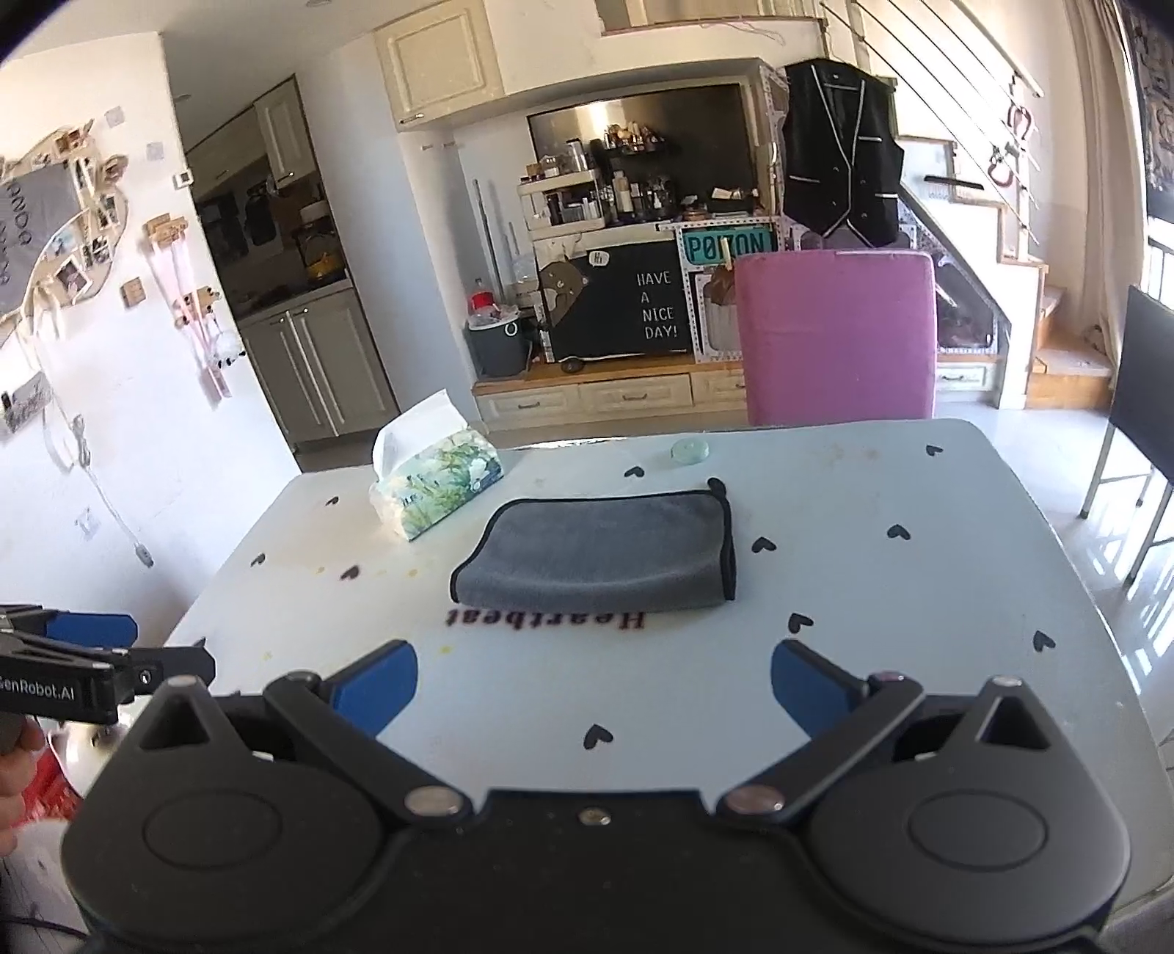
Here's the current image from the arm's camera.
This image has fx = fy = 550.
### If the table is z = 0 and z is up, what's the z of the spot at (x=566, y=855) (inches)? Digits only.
13.7

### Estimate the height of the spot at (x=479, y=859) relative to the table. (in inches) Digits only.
13.8

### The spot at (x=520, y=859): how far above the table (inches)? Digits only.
13.8

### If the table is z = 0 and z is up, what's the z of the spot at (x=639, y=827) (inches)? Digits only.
13.6

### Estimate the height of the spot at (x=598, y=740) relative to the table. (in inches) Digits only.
0.0

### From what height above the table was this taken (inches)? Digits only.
16.0

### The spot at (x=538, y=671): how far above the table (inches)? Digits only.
0.0

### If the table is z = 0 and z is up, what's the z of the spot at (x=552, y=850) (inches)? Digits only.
13.7

